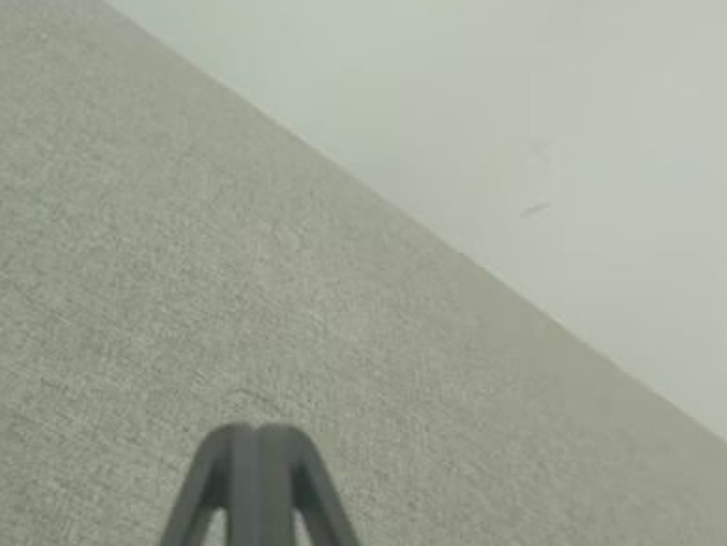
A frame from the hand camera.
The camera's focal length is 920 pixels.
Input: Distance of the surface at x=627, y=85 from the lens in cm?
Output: 66.6
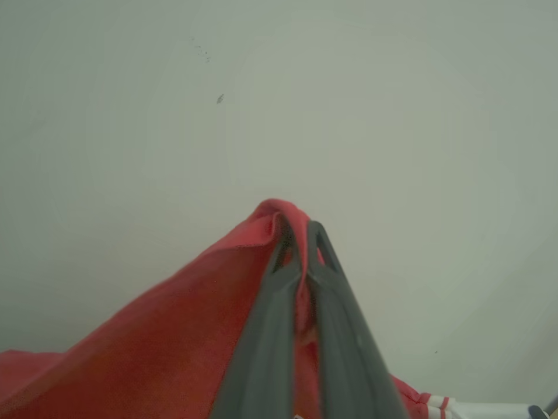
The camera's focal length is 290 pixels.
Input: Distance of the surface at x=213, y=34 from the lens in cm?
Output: 24.3
